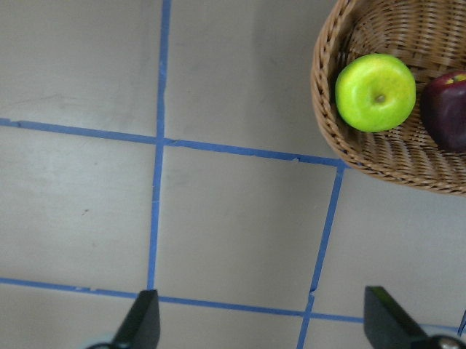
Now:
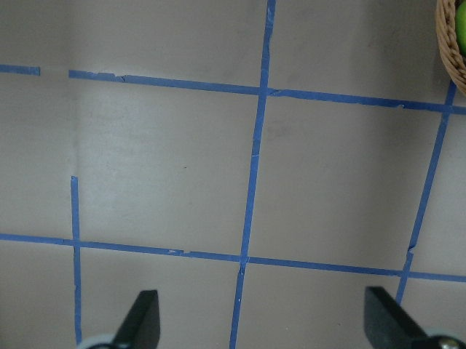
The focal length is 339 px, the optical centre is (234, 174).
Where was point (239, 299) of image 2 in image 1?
hidden
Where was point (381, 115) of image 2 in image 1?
[277, 167]
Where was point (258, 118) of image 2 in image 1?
[156, 166]
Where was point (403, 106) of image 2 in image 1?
[298, 160]
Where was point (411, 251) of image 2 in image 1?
[312, 294]
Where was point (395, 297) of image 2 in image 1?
[299, 336]
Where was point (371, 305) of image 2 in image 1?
on the gripper
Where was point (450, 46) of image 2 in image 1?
[325, 116]
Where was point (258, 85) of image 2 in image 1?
[154, 135]
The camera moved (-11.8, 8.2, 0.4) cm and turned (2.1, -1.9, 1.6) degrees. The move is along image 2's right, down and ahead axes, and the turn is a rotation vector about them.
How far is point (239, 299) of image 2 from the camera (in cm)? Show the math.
Same point in image 1: hidden, so can't triangulate
Depth ≈ 51.3 cm
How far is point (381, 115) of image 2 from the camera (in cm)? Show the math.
Same point in image 1: (277, 167)
Lens distortion: small
With the camera's turn undone = (277, 167) rotated by (-2.1, 1.9, -1.6) degrees = (288, 178)
Disparity in x = 288 - 381 = -93 px
Pixels from centre = 288 - 234 = 54 px
Depth = (focal length × move right - pixels from centre × move ahead) / disparity = (339 × (-11.8) - 54 × 0.4) / (-93) = (-4000.2 - 21.6) / (-93) = -4021.8 / (-93) = 43.2 cm
